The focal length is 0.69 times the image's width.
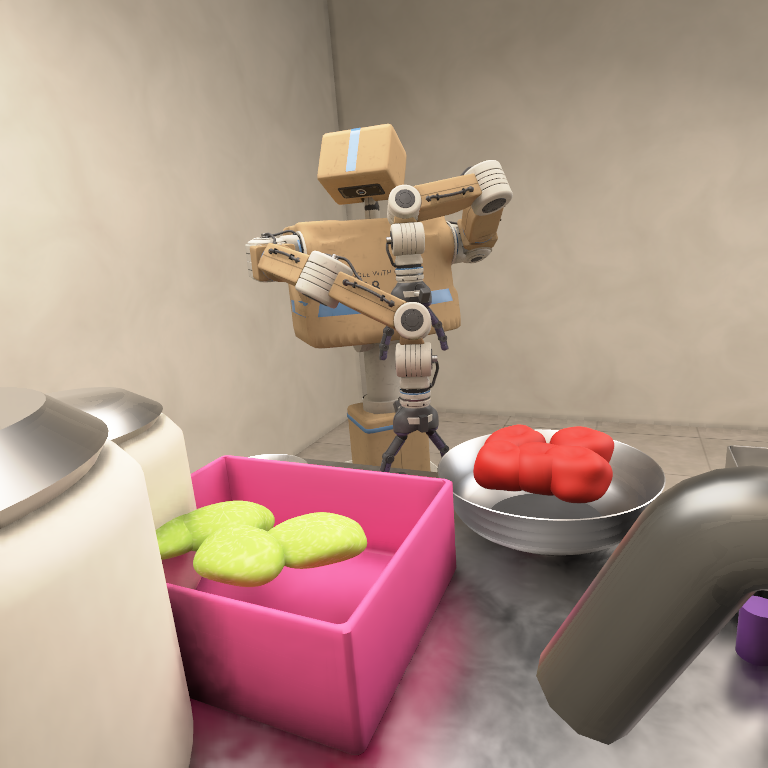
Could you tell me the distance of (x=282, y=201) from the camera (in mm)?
3339

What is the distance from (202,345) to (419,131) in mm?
2159

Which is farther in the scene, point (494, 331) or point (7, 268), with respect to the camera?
point (494, 331)

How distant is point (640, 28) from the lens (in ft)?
10.120

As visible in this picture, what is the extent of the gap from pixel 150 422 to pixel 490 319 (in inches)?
133.04

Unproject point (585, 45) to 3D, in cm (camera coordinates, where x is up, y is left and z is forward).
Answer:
(200.3, -119.3, 321.1)

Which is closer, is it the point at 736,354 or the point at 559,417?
the point at 736,354

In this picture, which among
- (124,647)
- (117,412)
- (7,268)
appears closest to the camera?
(124,647)

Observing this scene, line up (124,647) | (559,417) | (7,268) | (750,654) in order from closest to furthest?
1. (124,647)
2. (750,654)
3. (7,268)
4. (559,417)

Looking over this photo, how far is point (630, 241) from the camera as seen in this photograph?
3386 millimetres

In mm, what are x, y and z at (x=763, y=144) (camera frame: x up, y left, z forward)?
(1325, -2100, 3001)

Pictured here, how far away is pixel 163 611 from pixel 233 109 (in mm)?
3013

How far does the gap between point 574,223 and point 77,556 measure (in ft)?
11.896

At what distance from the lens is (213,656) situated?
0.551m

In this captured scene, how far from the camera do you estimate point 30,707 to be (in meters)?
0.328

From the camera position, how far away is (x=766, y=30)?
9.423 feet

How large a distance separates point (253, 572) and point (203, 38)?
9.622 ft

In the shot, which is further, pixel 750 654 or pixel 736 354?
pixel 736 354

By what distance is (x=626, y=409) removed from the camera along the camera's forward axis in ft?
12.006

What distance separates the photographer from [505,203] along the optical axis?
3.942ft

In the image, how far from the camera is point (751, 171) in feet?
10.020

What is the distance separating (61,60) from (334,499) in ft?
7.049

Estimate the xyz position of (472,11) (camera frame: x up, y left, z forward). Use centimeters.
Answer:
(233.5, -55.5, 340.1)
